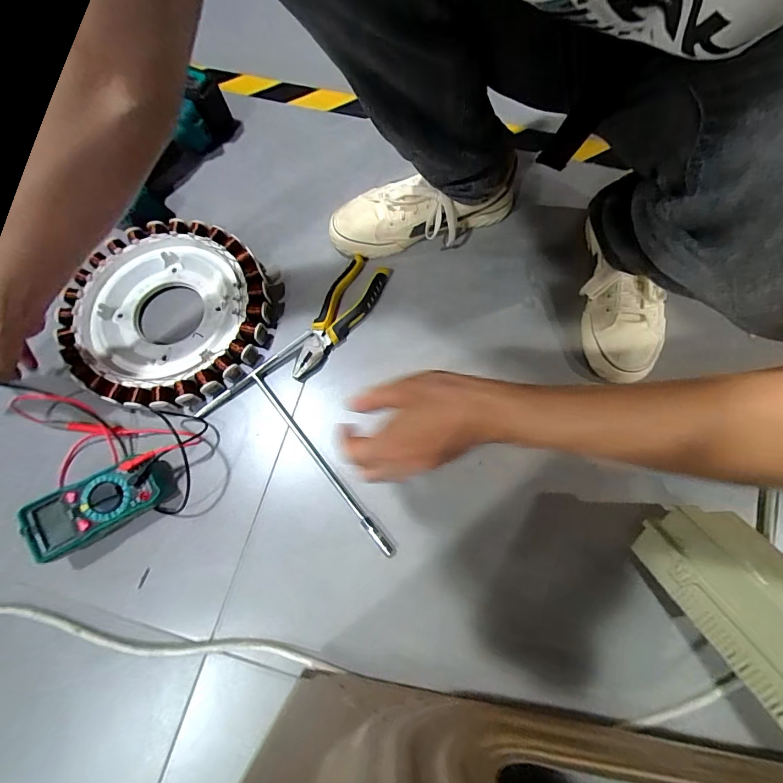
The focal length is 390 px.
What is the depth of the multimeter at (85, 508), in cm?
40.4
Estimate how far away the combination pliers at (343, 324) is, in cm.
51.5
